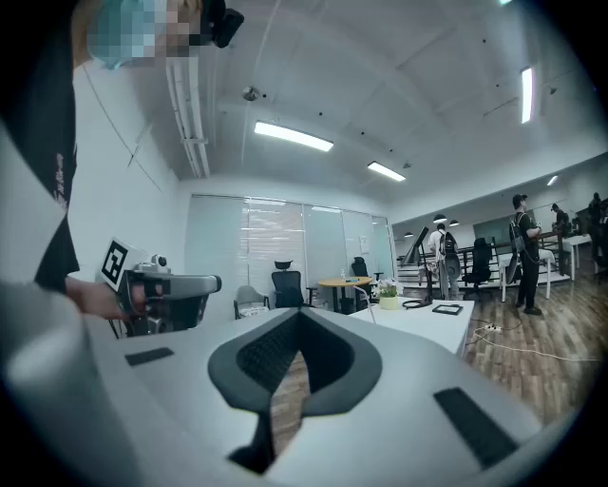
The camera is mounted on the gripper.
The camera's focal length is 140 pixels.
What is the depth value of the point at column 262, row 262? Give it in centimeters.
about 255.5 cm
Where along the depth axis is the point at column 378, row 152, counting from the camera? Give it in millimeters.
about 3027 mm
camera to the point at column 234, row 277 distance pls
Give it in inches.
about 90.7 in
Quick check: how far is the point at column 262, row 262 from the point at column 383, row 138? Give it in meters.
about 3.861 m
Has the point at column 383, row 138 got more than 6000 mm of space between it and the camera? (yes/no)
no
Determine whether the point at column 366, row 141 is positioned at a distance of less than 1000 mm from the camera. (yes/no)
no
